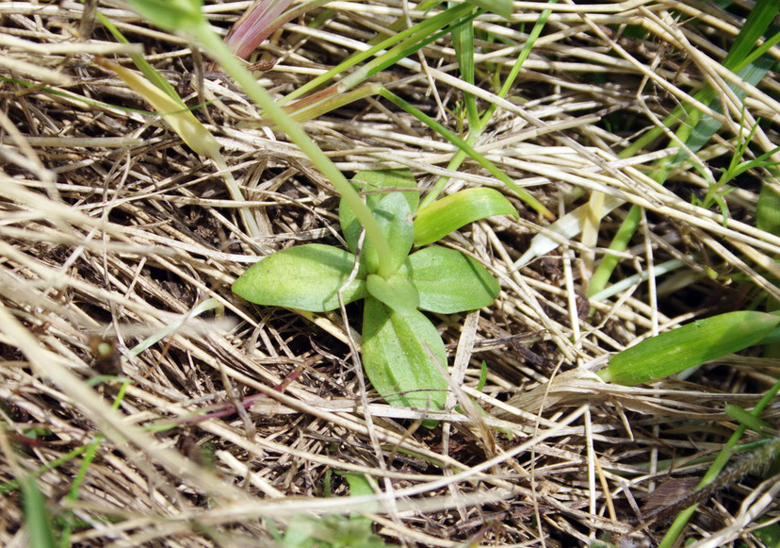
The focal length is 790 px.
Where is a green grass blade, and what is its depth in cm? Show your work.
Location: (468, 151)
Edges: (383, 89), (553, 217)
Apparent size = √((553 − 383)² + (217 − 89)²) = 213 px
Actual size ≈ 3.3 cm
Distance from the camera = focal length × actual size ÷ apparent size = 790 × 3.3 ÷ 213 = 12.2 cm
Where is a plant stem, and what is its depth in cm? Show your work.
Location: (295, 136)
Edges: (201, 26), (389, 268)
Apparent size = √((389 − 201)² + (268 − 26)²) = 306 px
Actual size ≈ 3.9 cm
Distance from the camera = focal length × actual size ÷ apparent size = 790 × 3.9 ÷ 306 = 10.1 cm
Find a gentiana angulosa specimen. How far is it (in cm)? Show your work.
Location: (388, 280)
Edges: (238, 294), (515, 212)
Apparent size = √((515 − 238)² + (294 − 212)²) = 289 px
Actual size ≈ 4.7 cm
Distance from the camera = focal length × actual size ÷ apparent size = 790 × 4.7 ÷ 289 = 12.8 cm
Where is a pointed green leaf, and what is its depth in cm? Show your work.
Location: (302, 278)
Edges: (233, 284), (365, 274)
Apparent size = √((365 − 233)² + (284 − 274)²) = 132 px
Actual size ≈ 2.1 cm
Distance from the camera = focal length × actual size ÷ apparent size = 790 × 2.1 ÷ 132 = 12.6 cm
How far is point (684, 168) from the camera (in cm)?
14.6
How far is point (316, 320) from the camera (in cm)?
13.1
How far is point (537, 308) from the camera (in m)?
0.138
